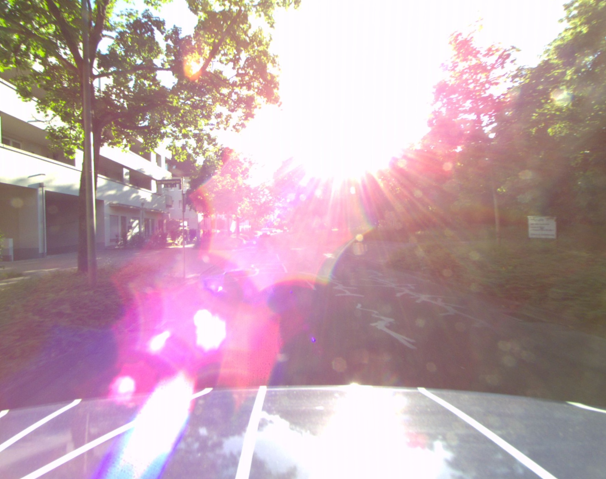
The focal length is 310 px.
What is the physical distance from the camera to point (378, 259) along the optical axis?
1566cm

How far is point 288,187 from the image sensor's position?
1325 inches

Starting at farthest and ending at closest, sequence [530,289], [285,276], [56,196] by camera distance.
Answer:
1. [56,196]
2. [285,276]
3. [530,289]

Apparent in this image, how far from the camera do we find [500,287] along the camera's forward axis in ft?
23.6

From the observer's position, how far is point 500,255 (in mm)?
8103

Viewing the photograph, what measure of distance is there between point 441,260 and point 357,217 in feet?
123

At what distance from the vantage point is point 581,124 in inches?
494

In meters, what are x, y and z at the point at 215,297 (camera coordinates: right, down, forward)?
(-2.21, 1.43, 7.47)

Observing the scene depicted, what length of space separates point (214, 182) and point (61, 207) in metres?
11.2

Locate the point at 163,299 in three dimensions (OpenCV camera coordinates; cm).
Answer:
(-328, 139, 688)

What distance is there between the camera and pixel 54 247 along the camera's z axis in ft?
66.6

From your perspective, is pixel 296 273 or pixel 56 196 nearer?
pixel 296 273

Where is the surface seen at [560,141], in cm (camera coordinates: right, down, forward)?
(913, -355, 1242)

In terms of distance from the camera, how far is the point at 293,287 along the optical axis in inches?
339

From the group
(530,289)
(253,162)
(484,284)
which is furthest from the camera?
(253,162)

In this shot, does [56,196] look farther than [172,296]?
Yes

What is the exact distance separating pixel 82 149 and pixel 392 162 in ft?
104

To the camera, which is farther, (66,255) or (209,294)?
(66,255)

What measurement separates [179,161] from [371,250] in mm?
12601

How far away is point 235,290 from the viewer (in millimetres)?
8178

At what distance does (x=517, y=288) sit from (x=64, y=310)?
8.11 meters

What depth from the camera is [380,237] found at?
28.8m

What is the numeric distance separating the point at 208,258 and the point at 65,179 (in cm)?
961
